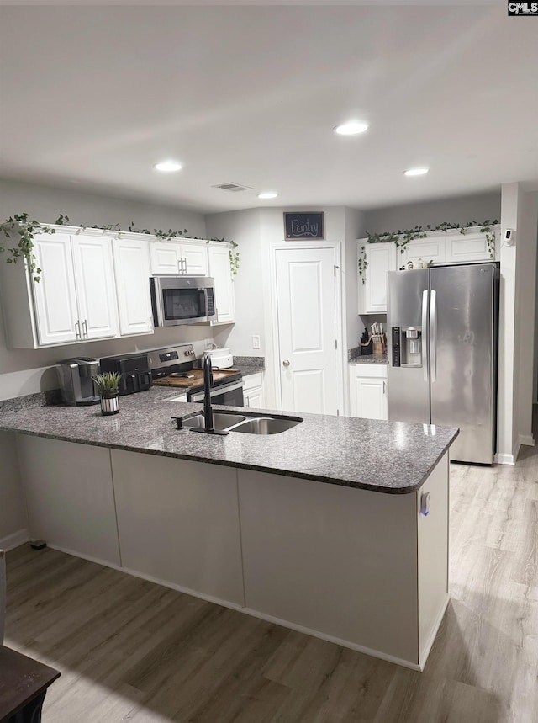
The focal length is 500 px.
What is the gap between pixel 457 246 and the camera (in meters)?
4.73

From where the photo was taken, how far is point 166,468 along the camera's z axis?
2.68 m

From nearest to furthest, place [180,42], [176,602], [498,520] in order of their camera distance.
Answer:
[180,42] → [176,602] → [498,520]

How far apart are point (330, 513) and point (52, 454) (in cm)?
191

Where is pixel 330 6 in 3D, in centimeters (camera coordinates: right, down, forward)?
(18, -104, 148)

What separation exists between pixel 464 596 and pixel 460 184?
10.4 ft

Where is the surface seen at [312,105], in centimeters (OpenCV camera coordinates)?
(19, -113, 224)

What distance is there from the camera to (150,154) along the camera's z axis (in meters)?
2.86

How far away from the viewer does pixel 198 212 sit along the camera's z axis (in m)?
4.99

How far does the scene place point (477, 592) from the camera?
2643mm

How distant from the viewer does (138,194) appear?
397 cm

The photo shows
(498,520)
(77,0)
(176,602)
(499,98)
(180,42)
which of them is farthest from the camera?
(498,520)

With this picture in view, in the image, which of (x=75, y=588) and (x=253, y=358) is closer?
(x=75, y=588)

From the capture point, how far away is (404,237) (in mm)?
4957

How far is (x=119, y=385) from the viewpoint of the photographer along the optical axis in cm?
383

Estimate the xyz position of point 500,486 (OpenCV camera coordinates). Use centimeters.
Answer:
(182, 98, 397)

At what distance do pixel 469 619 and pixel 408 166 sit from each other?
2.76m

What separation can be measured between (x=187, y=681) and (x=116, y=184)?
10.1 feet

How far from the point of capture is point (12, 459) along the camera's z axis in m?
3.38

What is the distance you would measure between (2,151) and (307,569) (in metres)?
2.63

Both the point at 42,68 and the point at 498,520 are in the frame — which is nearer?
the point at 42,68

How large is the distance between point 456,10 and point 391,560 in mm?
1980
